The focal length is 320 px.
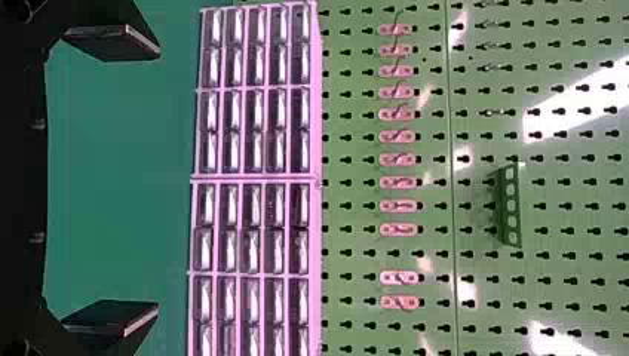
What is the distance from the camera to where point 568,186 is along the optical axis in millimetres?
648

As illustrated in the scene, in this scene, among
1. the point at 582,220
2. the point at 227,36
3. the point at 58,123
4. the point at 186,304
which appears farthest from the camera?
the point at 582,220

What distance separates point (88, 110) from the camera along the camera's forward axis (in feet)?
1.142

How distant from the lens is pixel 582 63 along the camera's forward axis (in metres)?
0.674

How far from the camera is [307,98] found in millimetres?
566

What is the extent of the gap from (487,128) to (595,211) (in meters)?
0.267

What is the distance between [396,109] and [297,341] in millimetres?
505

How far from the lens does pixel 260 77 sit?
0.578 meters

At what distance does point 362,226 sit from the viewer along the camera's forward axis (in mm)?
686

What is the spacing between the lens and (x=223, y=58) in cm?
58.8

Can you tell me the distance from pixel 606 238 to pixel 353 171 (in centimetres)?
51.8

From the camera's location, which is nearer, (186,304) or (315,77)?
(186,304)

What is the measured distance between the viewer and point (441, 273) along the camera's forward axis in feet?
2.158

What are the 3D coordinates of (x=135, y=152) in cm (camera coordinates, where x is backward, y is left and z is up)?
(-42.8, 24.2, 3.9)

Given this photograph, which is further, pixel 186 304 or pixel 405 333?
pixel 405 333

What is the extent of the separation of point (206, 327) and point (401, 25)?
73.2 centimetres

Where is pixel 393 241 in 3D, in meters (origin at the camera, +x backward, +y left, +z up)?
(-0.675, -0.164, -0.127)

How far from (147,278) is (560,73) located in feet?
2.857

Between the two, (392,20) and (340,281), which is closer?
(340,281)

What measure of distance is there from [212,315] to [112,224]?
247 mm

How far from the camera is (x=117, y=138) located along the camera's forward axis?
0.394 meters

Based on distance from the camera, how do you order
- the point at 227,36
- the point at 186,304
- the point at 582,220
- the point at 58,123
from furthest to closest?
1. the point at 582,220
2. the point at 227,36
3. the point at 186,304
4. the point at 58,123

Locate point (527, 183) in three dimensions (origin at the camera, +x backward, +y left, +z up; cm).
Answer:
(-64.6, -43.0, -0.5)
